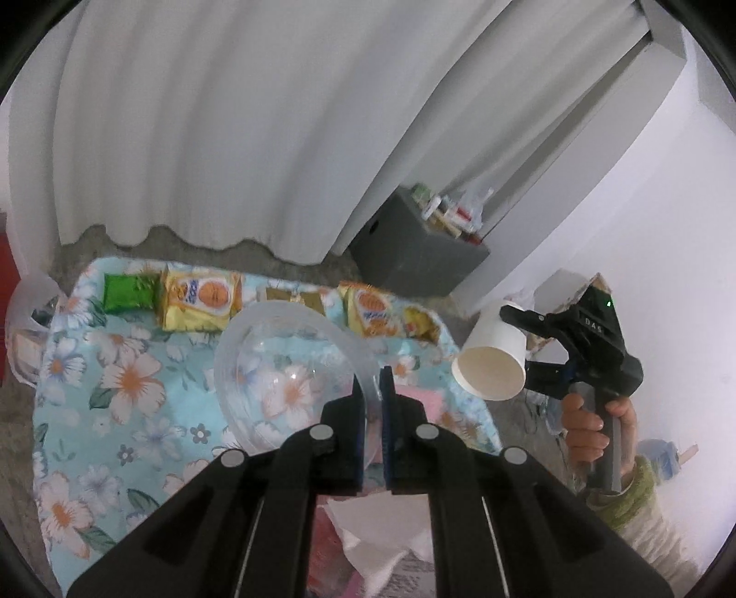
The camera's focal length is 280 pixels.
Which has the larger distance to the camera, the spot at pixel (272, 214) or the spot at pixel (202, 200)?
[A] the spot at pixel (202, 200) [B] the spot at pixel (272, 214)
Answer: [B]
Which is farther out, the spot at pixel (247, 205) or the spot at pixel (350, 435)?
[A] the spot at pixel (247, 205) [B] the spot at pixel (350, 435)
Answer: [A]
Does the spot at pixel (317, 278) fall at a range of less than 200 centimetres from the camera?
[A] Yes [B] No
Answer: [A]
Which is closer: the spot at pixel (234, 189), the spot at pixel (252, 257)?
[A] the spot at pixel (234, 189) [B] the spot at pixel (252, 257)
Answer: [A]
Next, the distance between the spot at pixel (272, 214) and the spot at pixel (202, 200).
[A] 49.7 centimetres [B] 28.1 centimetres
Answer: [B]
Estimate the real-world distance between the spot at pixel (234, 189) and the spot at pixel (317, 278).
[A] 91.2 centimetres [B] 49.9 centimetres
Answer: [B]
